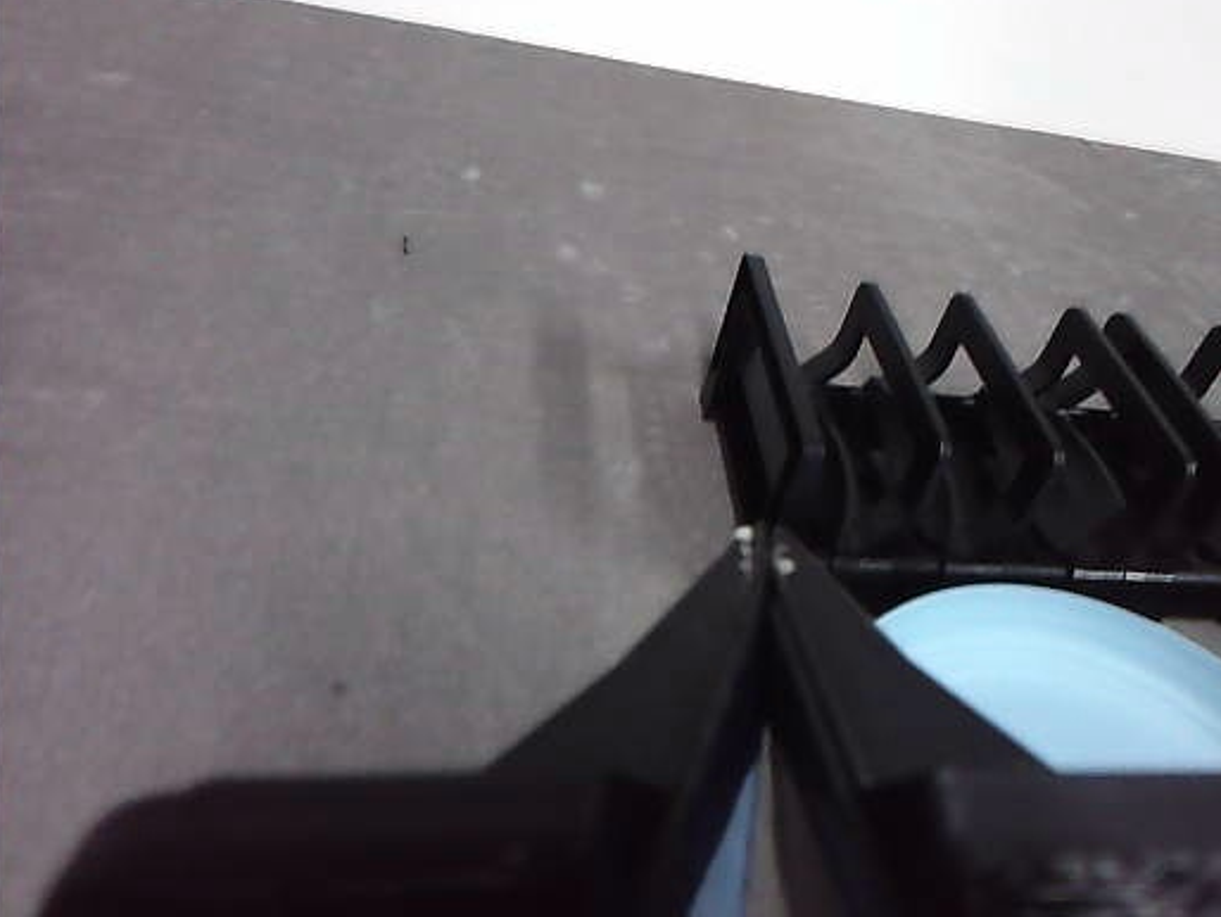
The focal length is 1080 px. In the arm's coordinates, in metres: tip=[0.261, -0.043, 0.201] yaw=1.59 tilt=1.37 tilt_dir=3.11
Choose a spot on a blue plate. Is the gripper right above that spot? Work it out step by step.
Blue plate: at (1067, 680)
Where the gripper would land: below the picture
Gap right in the picture ≈ 0.160 m
Gap up in the picture ≈ 0.171 m
Picture right, in the arm's axes = (cos(yaw), sin(yaw)) = (cos(1.59), sin(1.59)) = (-0.019, 1.000)
Picture up, in the arm's axes = (-sin(yaw), cos(yaw)) = (-1.000, -0.019)
Move = gap right × picture right + gap up × picture up = 0.160 × (-0.019, 1.000) + 0.171 × (-1.000, -0.019) = (-0.174, 0.157) m
Target = tip + move = (0.261, -0.043) + (-0.174, 0.157) = (0.087, 0.114) m
Distance to move = √((-0.174)² + 0.157²) = 0.234 m
Lined up (within 0.02 m)? 0.234 ≥ 0.02, so no
